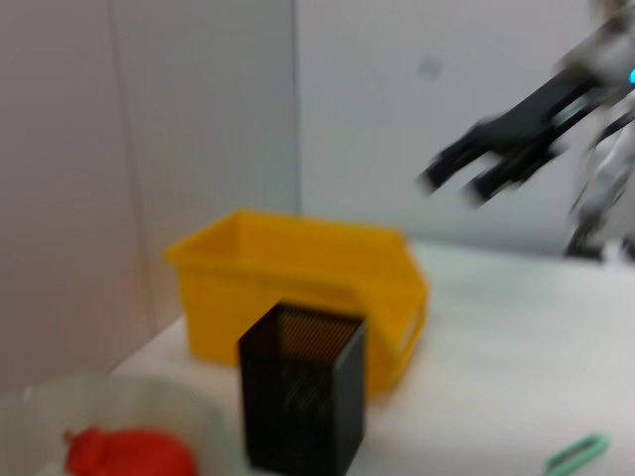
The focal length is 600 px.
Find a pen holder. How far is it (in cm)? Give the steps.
Location: (303, 397)
Opposite edges: (241, 388), (364, 389)
Span in pixels = √((364 − 241)² + (389 − 388)²) = 123 px
Real span ≈ 9.0 cm
Distance = focal length × real span ÷ span in pixels = 600 × 9.0 ÷ 123 = 43.9 cm
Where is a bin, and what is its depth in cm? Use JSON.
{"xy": [298, 288], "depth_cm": 50.7}
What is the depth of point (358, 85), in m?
0.89
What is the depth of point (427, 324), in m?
0.64
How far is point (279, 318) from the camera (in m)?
0.46
